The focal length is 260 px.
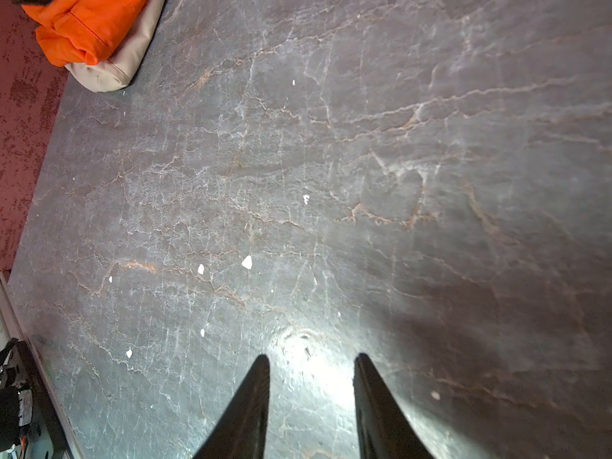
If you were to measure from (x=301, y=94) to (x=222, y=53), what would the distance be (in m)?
0.104

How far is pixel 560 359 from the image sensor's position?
0.313 ft

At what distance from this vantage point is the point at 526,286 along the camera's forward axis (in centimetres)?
10.3

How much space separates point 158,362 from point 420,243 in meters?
0.222

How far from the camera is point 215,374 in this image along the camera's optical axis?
7.14 inches

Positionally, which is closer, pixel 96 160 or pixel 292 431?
pixel 292 431

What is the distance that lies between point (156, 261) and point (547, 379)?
266 millimetres

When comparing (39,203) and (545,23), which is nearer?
(545,23)

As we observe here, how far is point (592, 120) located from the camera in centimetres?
9.8

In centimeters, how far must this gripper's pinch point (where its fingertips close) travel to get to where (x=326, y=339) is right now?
5.0

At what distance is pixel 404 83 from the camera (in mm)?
137

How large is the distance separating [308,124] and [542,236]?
0.429ft

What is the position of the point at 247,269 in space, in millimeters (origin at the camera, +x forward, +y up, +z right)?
(178, -26, -40)

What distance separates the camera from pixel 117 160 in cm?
30.1

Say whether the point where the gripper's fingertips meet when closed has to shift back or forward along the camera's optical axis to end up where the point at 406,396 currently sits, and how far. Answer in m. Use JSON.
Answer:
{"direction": "forward", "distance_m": 0.025}

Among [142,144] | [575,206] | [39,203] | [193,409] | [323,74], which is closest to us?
[575,206]

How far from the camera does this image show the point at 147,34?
0.952 feet

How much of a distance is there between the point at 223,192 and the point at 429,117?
148 millimetres

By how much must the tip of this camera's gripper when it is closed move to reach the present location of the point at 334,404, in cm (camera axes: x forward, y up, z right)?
(4.1, -3.7, 1.6)

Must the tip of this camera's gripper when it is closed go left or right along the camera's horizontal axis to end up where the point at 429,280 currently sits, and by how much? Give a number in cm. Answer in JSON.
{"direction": "right", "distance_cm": 5.8}

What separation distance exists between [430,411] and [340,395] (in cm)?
4.3

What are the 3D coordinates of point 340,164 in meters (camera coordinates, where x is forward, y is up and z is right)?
(0.151, 0.036, 0.021)

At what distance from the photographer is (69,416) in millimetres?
282

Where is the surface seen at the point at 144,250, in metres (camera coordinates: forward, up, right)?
(0.248, -0.018, -0.154)

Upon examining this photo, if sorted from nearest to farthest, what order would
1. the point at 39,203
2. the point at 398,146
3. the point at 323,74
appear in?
the point at 398,146 < the point at 323,74 < the point at 39,203

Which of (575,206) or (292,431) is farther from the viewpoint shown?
(292,431)

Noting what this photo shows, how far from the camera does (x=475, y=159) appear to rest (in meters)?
0.116
